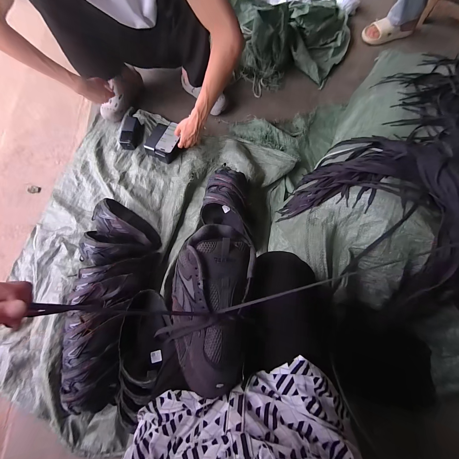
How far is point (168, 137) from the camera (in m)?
0.897
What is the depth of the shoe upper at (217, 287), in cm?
35.2
